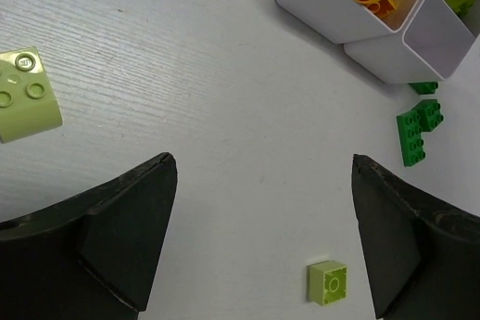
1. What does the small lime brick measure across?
Roughly 4.0 cm
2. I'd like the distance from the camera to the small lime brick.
Roughly 33.7 cm
